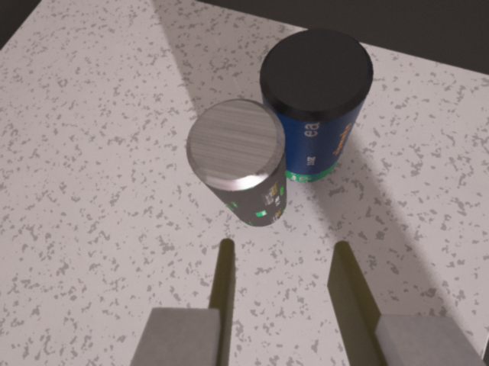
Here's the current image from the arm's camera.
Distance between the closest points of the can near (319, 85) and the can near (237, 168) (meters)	0.007
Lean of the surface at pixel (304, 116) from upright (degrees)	44
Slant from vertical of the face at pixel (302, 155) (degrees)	0
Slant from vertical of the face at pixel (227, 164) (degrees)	90
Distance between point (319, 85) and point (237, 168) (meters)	0.070
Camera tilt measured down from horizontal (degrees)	70
